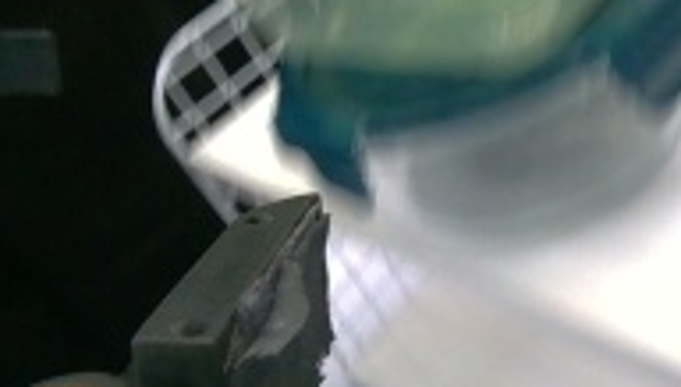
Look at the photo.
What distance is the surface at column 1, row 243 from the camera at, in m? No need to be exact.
1.34
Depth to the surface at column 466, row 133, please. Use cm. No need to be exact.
23
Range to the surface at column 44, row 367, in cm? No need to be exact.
144
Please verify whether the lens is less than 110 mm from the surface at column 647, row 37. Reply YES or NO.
NO
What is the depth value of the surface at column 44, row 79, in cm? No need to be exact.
33
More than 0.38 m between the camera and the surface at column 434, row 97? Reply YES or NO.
NO
